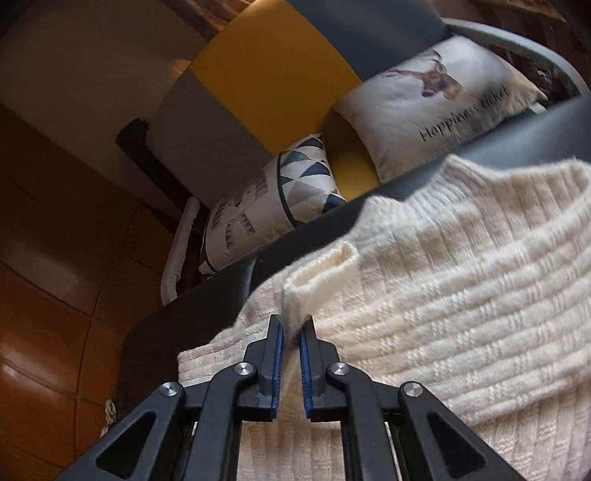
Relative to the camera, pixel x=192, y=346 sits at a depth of 35.0cm.
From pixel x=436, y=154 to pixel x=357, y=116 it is 21.5cm.
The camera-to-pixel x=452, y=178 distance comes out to 17.9cm.
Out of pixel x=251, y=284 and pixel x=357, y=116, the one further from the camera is pixel x=357, y=116.
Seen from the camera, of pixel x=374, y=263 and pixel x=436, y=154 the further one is pixel x=436, y=154.
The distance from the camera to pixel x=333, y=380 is 6.9cm.
